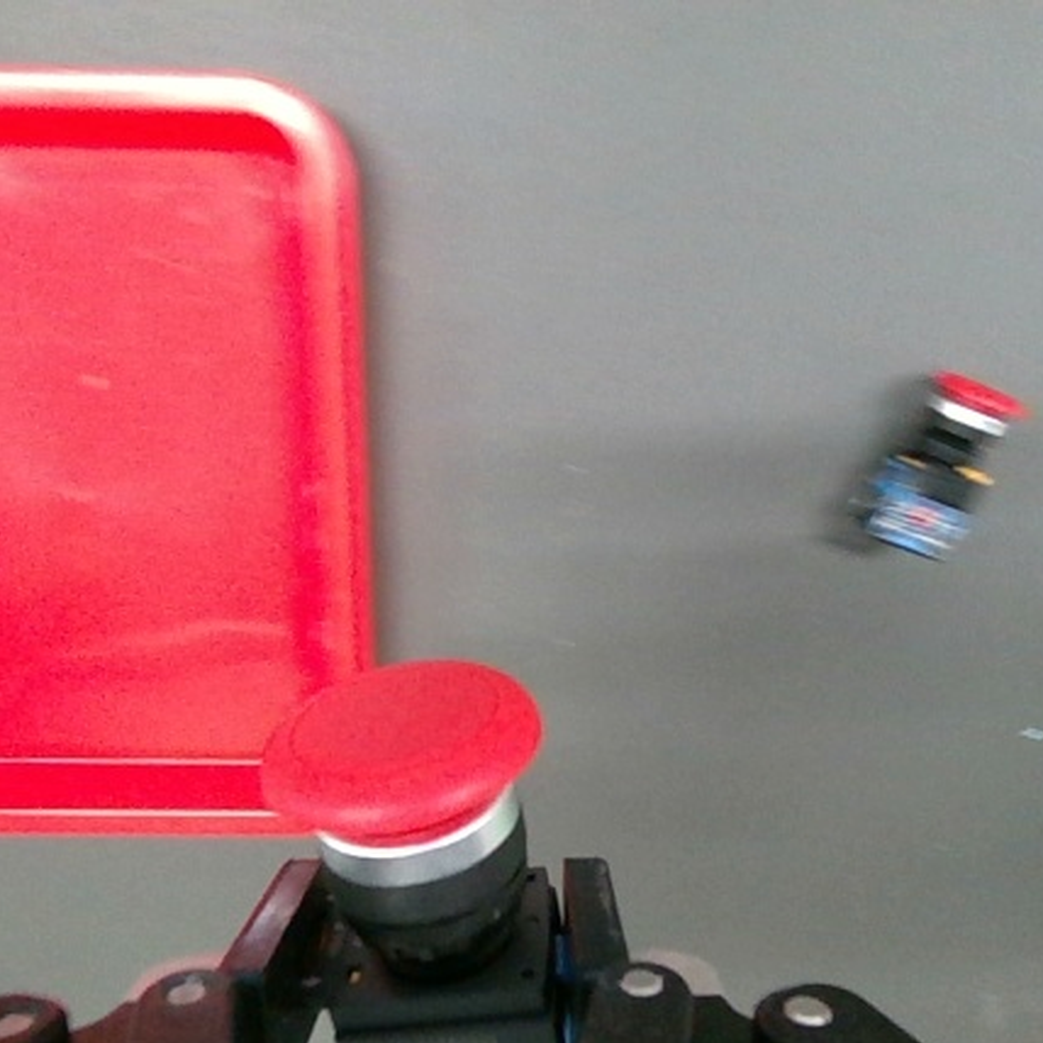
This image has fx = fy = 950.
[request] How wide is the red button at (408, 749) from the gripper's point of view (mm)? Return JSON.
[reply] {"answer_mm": 40}
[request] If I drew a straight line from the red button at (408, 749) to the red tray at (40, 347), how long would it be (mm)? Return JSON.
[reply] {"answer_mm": 350}
